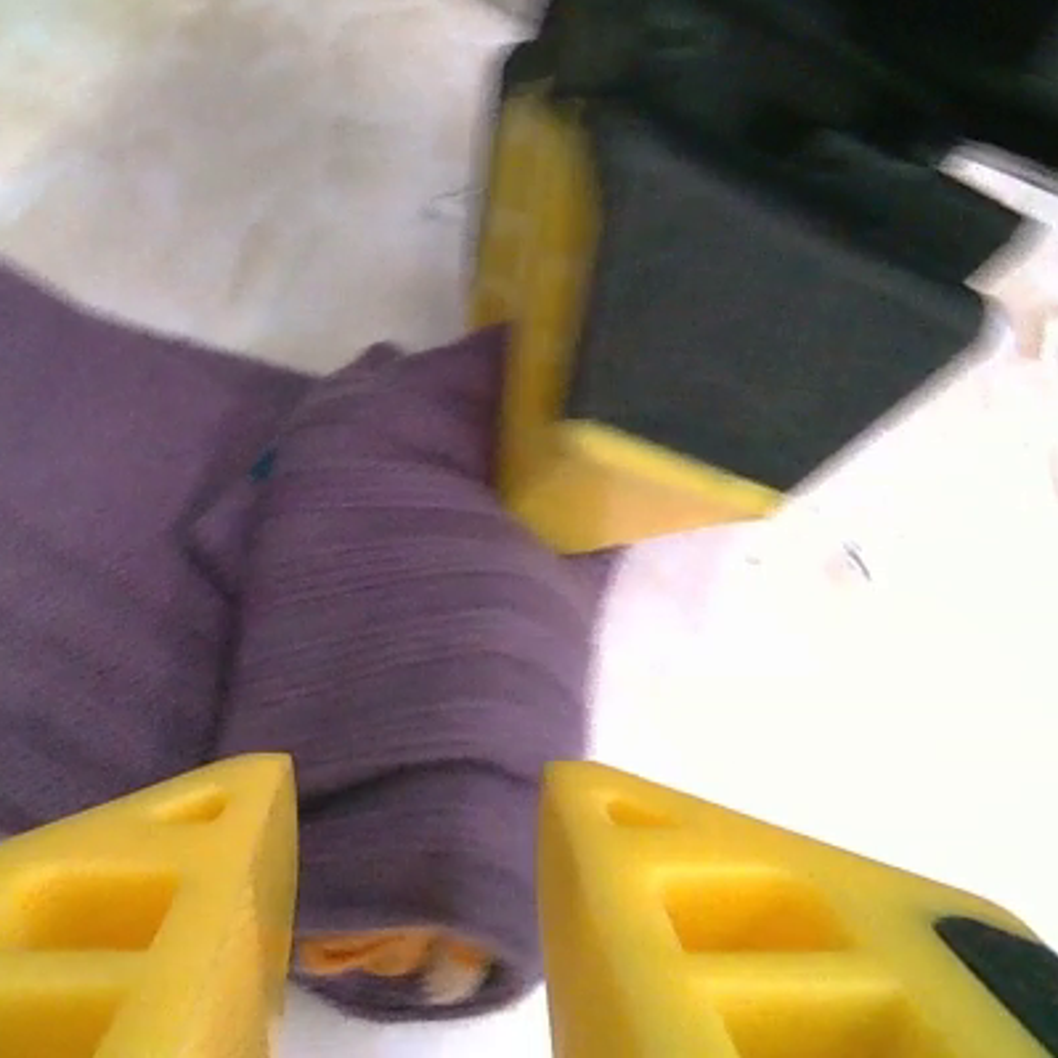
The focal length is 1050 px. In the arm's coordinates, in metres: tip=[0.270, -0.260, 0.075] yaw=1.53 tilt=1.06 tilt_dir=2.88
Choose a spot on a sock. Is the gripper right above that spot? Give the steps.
Sock: pixel (30, 555)
Where the gripper would land: (315, 869)
Offset right in the image ~ -0.038 m
Offset up in the image ~ 0.046 m
Image right, in the arm's axes = (cos(yaw), sin(yaw)) = (cos(1.53), sin(1.53)) = (0.041, 0.999)
Image up, in the arm's axes = (-sin(yaw), cos(yaw)) = (-0.999, 0.041)
Move = offset right * image right + offset up * image up = -0.038 * (0.041, 0.999) + 0.046 * (-0.999, 0.041) = (-0.048, -0.036) m
New position = tip + move = (0.270, -0.260) + (-0.048, -0.036) = (0.222, -0.296) m
Length of the move = sqrt((-0.048)**2 + (-0.036)**2) = 0.060 m
Lined up (within 0.02 m)? 0.060 >= 0.02, so no
